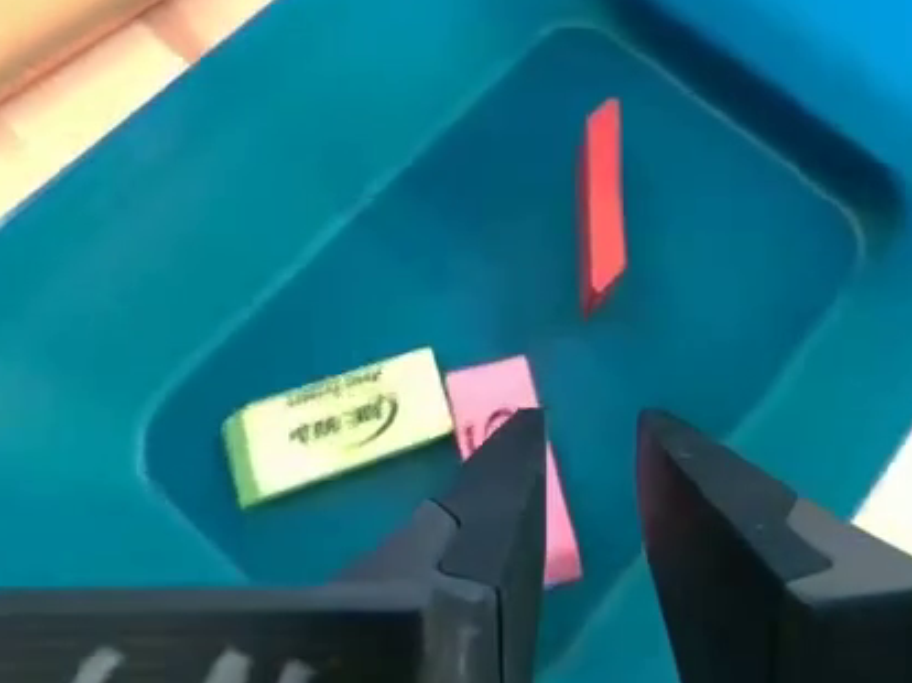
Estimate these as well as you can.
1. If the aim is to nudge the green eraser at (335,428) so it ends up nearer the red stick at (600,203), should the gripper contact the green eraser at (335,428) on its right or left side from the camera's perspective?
left
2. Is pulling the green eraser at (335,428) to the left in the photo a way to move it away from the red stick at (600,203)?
yes
